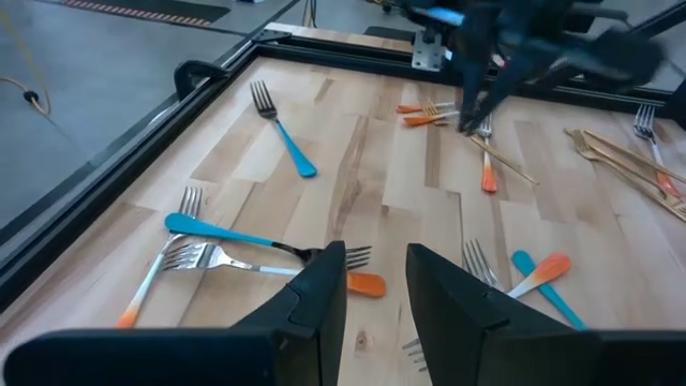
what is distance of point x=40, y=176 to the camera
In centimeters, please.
Approximately 156.4 cm.
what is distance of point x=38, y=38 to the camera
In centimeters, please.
Approximately 256.7 cm.
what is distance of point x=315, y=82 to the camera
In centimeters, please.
Approximately 57.7 cm.
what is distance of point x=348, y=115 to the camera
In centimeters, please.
Approximately 51.0 cm.
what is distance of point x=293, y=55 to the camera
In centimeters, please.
Approximately 62.6 cm.
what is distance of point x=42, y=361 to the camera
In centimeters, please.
Approximately 3.5 cm.
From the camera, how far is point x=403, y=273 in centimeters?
Approximately 31.9 cm.
